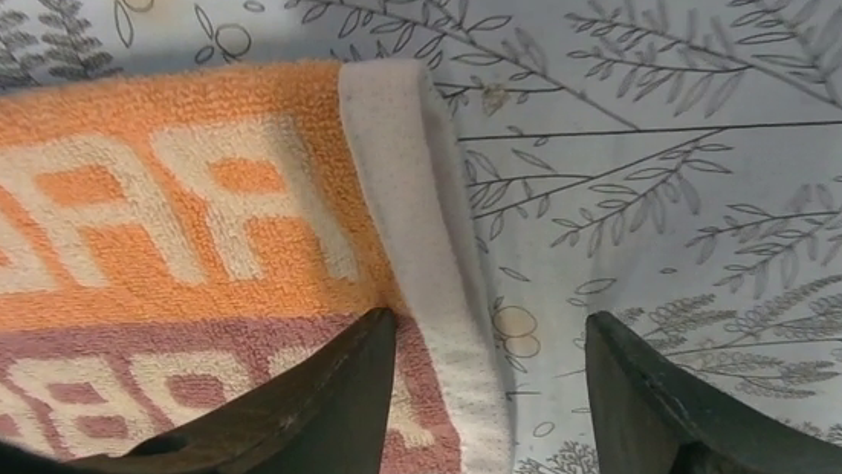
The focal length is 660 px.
How much left-right adjustment before the fingers are lined up with the towel at 119,237?
8.3 centimetres left.
Distance the end effector must still advance to come level with the towel at 119,237?
Approximately 1.3 centimetres.
